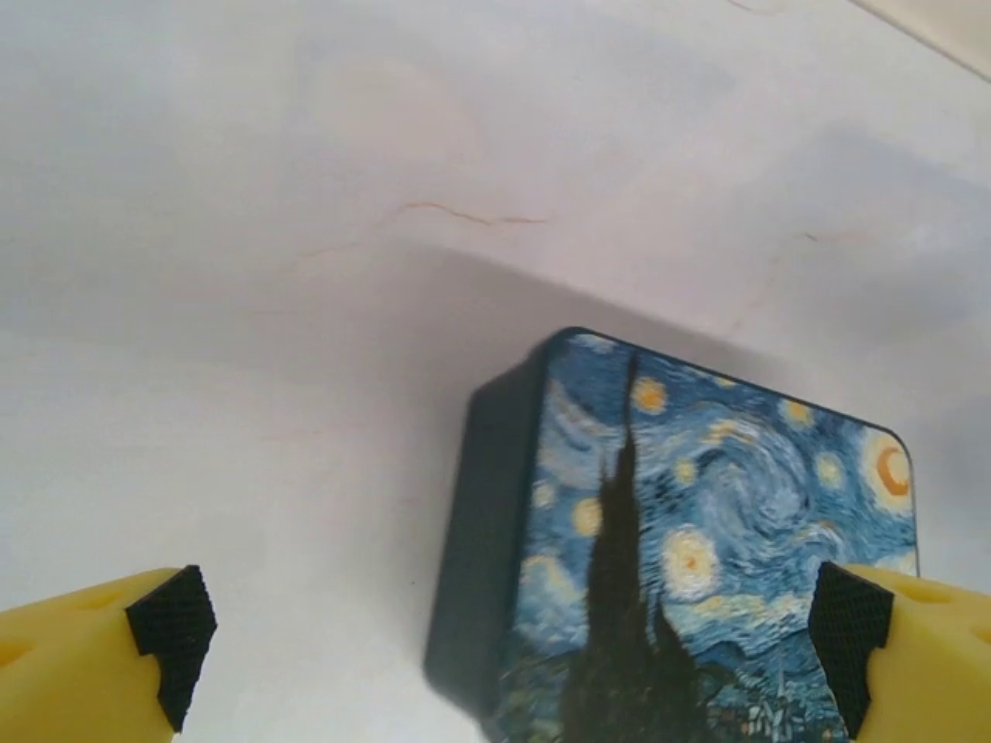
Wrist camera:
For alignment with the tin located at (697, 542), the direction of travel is right.
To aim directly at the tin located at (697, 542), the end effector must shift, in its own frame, down.
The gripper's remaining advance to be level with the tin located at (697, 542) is 8.5 centimetres.
